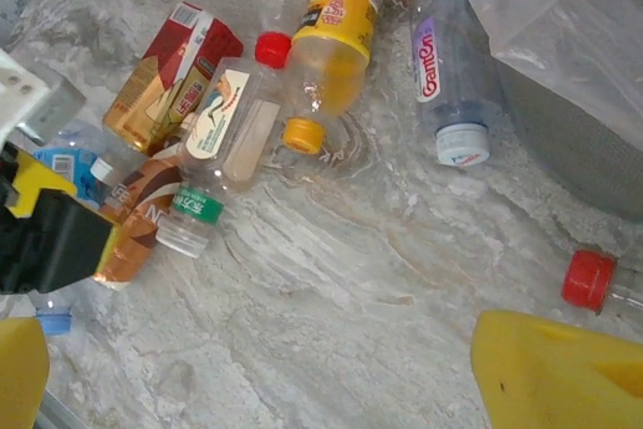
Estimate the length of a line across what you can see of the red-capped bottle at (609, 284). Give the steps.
Real size ≈ 2.5 cm
Edges: (602, 308), (616, 261)
Size in pixels = sqrt((616 - 602)^2 + (308 - 261)^2) = 49 px
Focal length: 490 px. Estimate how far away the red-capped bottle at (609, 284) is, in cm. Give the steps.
Depth = focal length * real size / size in pixels = 490 * 2.5 / 49 = 25.0 cm
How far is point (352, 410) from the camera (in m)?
0.315
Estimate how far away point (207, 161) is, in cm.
37.6
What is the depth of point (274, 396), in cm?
34.2
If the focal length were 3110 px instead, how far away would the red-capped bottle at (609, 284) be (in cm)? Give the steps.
Depth = focal length * real size / size in pixels = 3110 * 2.5 / 49 = 158.7 cm
